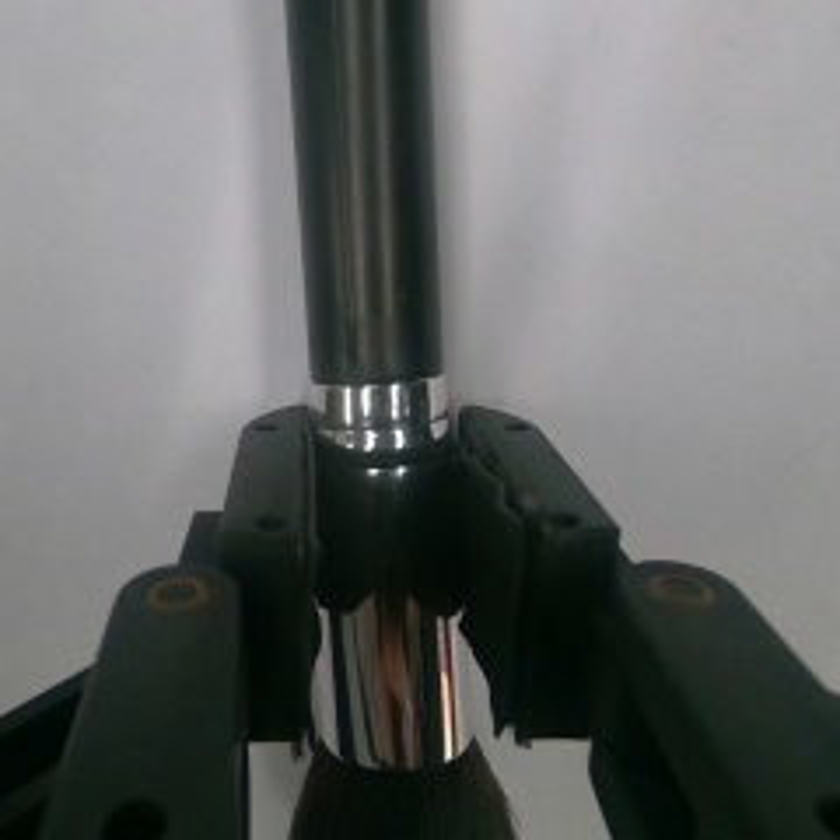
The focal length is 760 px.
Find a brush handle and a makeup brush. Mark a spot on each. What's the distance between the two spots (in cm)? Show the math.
Brush handle: at (362, 40), depth: about 7.9 cm
Makeup brush: at (400, 782), depth: about 8.6 cm
Difference across the image: about 8.1 cm
Depth difference = 8.6 - 7.9 = 0.7 cm
Total distance = sqrt(difference across the image^2 + depth difference^2) = sqrt(8.1^2 + 0.7^2) = 8.1 cm
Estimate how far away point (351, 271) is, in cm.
8.1
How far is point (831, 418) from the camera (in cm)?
11.0
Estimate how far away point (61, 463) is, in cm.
12.1
